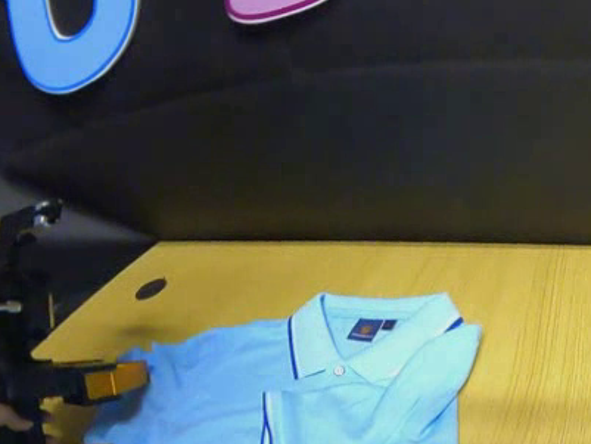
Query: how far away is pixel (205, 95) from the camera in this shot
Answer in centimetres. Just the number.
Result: 55.0
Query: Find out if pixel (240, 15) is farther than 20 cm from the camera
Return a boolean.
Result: true
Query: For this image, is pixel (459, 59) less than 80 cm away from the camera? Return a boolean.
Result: true
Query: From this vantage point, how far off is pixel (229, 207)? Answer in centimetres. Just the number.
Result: 67.3
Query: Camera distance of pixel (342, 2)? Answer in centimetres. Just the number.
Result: 39.7
